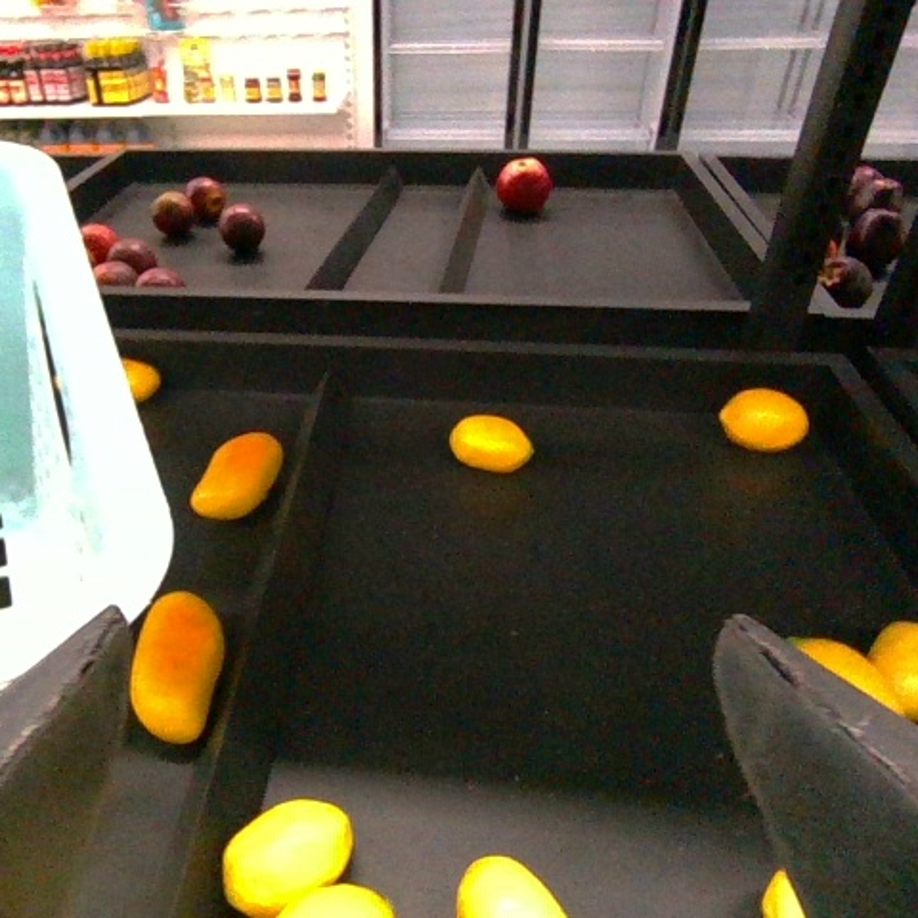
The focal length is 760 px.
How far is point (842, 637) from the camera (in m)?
0.612
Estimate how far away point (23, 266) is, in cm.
35.3
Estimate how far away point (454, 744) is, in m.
0.541
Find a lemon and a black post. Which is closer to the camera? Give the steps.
Lemon: at (762, 419), depth ~ 79.6 cm
Black post: at (867, 29), depth ~ 68.5 cm
Depths: 68.5 < 79.6
Closer: black post
